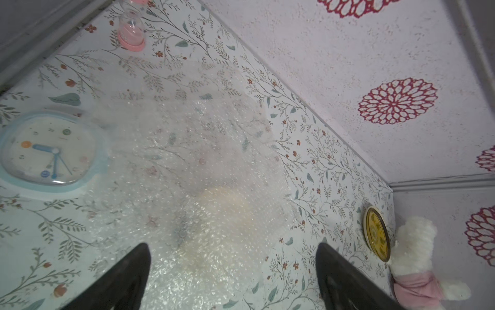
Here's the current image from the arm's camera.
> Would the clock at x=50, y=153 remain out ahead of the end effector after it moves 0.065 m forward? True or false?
true
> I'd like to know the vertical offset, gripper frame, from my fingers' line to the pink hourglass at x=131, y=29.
Move 0.133 m up.
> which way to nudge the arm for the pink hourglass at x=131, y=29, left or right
Left, that's it.
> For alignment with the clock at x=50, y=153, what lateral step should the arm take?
Close to 0.217 m left.
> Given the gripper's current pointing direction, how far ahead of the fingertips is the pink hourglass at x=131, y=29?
The pink hourglass at x=131, y=29 is 0.308 m ahead.
